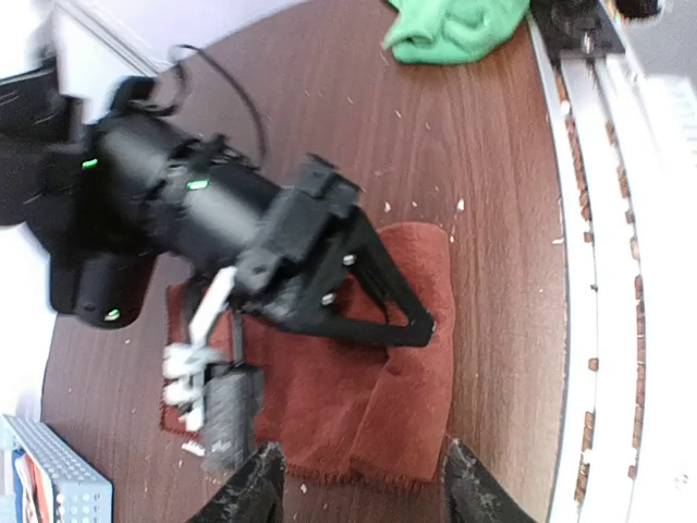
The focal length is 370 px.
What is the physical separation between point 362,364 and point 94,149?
19.0 centimetres

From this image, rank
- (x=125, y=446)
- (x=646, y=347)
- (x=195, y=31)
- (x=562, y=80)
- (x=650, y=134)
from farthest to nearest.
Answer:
(x=195, y=31) → (x=125, y=446) → (x=562, y=80) → (x=650, y=134) → (x=646, y=347)

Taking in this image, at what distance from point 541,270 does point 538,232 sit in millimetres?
25

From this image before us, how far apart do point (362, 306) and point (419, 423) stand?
7.5cm

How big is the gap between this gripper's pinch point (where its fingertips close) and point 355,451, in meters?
0.10

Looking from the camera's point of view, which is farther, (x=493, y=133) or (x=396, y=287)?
(x=493, y=133)

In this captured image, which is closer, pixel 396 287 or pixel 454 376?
pixel 396 287

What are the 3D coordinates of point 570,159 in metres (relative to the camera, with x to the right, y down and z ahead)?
(0.144, -0.076, 0.211)

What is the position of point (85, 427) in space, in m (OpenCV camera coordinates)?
(-0.347, 0.198, 0.350)

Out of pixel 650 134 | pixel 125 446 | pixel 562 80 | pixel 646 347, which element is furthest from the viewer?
pixel 125 446

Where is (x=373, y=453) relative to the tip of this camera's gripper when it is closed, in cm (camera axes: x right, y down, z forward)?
(0.7, 4.3, 8.6)

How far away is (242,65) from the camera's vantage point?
0.44m

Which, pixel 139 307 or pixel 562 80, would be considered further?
pixel 562 80

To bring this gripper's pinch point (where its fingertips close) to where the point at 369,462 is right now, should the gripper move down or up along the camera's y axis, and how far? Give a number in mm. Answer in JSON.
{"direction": "down", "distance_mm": 48}

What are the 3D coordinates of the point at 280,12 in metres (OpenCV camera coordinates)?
(-0.120, -0.403, 0.463)

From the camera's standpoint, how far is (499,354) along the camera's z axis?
0.644ft

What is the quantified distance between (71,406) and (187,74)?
0.56 metres

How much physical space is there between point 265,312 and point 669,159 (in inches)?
10.44

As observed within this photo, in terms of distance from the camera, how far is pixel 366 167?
0.923ft

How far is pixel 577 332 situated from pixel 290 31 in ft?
1.60

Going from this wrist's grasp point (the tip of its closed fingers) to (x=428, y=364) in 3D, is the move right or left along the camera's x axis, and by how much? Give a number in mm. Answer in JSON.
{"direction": "right", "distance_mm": 37}

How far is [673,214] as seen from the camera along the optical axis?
167 mm

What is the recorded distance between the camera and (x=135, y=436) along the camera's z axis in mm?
302

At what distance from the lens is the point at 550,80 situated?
23.5 centimetres

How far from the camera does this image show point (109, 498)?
0.942ft

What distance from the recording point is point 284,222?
0.14 metres

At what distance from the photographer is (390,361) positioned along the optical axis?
193mm
